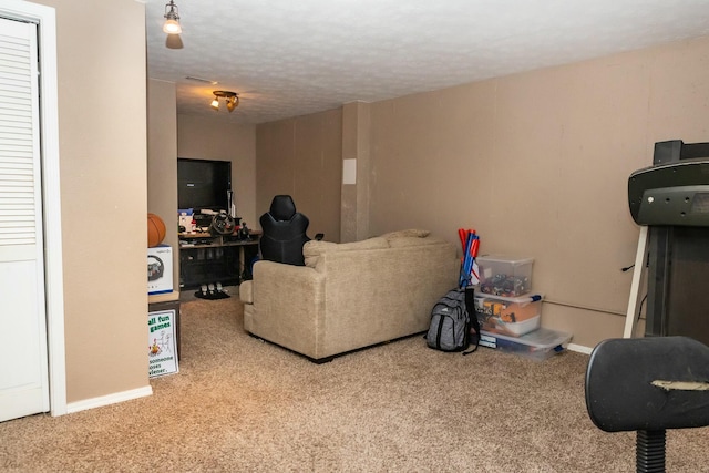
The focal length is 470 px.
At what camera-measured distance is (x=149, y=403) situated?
282 centimetres

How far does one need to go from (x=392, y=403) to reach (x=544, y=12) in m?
2.56

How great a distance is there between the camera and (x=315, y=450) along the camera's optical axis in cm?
232

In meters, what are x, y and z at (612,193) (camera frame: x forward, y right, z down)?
(3.76, 2.04, -0.34)

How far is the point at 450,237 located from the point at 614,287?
5.32 feet

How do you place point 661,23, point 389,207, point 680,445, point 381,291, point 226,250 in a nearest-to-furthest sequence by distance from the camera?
point 680,445
point 661,23
point 381,291
point 389,207
point 226,250

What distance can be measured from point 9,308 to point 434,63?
11.3 ft

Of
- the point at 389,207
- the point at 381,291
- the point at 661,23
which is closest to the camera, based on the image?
the point at 661,23

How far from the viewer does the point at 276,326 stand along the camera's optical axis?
3.86 metres

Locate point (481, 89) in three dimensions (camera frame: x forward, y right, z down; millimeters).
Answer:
(4559, 1221, -1418)

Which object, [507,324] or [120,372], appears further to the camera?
[507,324]

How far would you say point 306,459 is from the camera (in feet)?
7.33

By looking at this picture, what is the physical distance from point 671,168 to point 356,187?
3.51 metres

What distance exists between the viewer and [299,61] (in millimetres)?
4020

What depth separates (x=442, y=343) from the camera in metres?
3.91

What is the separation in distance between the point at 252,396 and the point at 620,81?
3.57 meters

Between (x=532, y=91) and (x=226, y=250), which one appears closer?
(x=532, y=91)

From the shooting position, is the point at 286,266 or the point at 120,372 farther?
the point at 286,266

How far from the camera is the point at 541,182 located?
4.18m

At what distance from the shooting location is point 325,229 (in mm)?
6410

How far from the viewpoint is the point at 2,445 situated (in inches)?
90.6

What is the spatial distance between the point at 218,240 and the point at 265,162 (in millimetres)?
1564

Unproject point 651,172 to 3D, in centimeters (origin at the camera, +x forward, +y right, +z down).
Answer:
(280, 176, -38)
